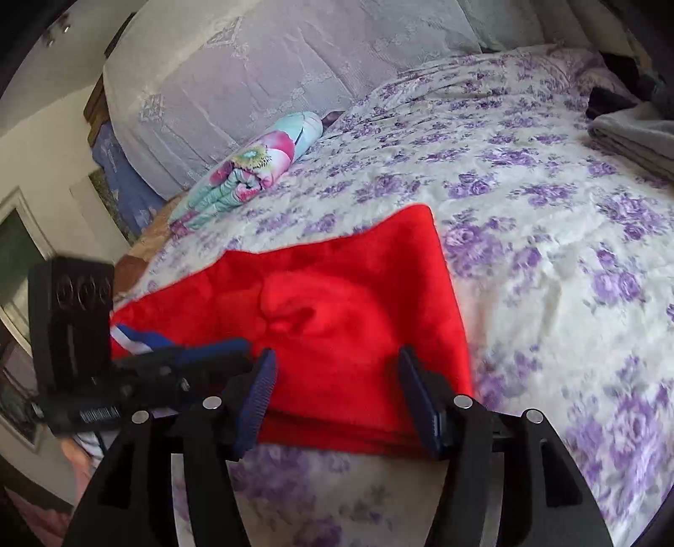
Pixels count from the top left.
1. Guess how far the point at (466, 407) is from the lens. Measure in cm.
6.8 cm
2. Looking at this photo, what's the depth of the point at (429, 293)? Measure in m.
0.121 m
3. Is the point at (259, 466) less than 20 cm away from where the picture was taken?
yes
